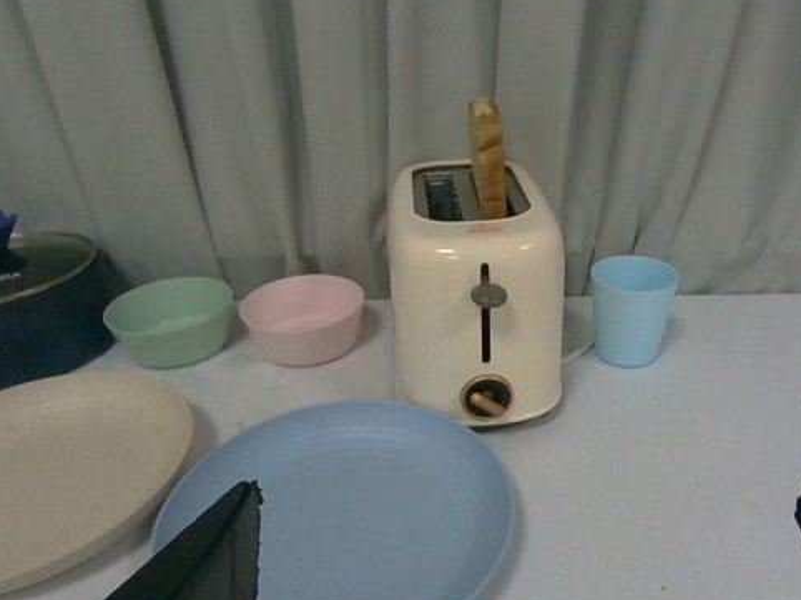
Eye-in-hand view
To center on the blue plate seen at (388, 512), the arm must translate left.
Along where the gripper points, the separation between its tips and the blue plate is 24.9 cm.
